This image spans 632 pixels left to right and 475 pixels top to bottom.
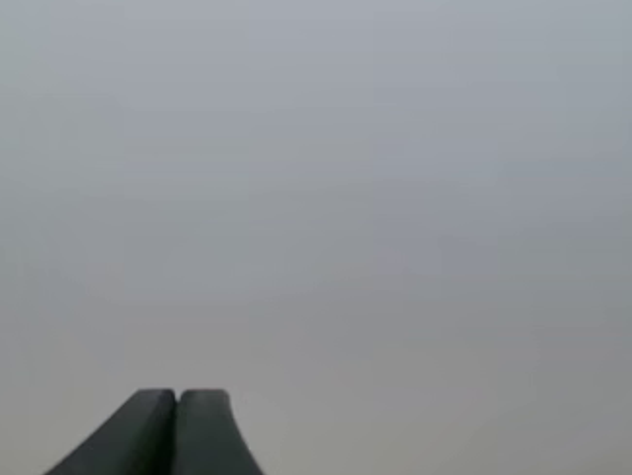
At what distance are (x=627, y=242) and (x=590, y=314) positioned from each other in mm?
44

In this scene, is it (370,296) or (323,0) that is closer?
(323,0)

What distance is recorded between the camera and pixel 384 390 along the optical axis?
433 millimetres

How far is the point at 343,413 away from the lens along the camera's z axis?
43.8 cm

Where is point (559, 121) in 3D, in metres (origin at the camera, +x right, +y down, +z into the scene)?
(0.121, -0.058, 0.385)

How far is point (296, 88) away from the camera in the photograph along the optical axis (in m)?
0.378

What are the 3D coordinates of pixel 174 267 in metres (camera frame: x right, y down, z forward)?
(-0.077, 0.016, 0.406)

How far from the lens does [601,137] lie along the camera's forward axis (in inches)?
15.29

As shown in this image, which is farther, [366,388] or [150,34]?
[366,388]

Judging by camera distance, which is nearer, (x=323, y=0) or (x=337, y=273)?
(x=323, y=0)

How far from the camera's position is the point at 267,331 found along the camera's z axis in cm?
42.0

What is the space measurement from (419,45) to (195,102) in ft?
0.373

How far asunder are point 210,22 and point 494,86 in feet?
0.470

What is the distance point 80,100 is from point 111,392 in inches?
6.63

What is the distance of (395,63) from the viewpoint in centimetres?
37.5

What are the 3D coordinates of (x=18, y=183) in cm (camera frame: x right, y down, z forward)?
(-15.7, -2.8, 39.0)

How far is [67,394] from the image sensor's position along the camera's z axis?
43.2 cm

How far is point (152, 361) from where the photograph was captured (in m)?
0.425

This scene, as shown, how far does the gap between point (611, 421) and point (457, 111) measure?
202mm

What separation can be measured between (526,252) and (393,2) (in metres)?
0.147

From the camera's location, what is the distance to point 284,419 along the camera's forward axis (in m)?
0.438
